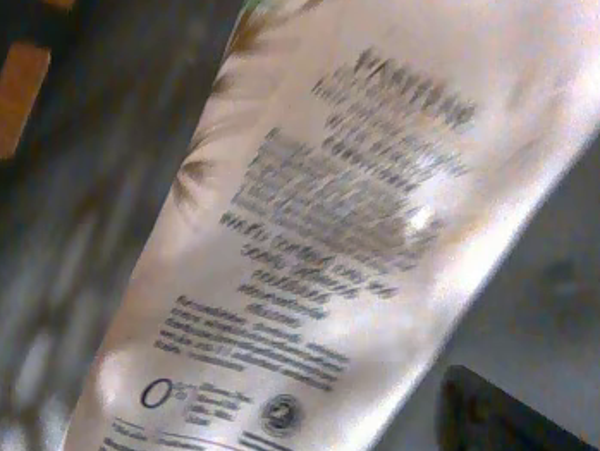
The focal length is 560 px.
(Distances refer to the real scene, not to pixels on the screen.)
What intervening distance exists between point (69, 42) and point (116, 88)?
0.015 m

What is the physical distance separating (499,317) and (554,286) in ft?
0.040

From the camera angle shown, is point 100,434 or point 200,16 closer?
point 100,434

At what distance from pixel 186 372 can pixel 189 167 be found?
1.40 inches

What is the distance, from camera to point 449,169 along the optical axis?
0.098m

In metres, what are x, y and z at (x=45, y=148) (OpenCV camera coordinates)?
(-0.062, -0.019, 0.128)

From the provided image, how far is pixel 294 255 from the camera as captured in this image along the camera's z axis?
0.316ft

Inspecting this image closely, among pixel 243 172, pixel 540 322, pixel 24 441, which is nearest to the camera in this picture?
pixel 243 172

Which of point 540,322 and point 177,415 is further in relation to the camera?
point 540,322

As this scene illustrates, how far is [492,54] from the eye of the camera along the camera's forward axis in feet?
0.315

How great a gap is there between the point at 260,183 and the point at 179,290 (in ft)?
0.074

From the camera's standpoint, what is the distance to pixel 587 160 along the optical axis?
0.383 feet

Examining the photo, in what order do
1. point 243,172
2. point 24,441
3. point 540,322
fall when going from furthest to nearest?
point 24,441
point 540,322
point 243,172

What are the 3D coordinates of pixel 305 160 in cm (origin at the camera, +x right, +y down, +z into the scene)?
(0.0, -1.0, 9.1)

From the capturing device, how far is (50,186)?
0.434 ft

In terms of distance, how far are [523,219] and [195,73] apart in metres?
0.076

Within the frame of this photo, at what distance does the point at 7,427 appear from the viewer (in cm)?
15.0

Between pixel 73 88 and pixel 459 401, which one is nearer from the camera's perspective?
pixel 459 401

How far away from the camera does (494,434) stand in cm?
8.3

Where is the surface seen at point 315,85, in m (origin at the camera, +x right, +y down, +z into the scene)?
(0.002, -0.022, 0.089)

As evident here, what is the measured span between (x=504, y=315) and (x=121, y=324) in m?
0.078

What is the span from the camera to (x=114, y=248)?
0.139 m

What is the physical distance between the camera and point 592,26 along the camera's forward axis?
100mm
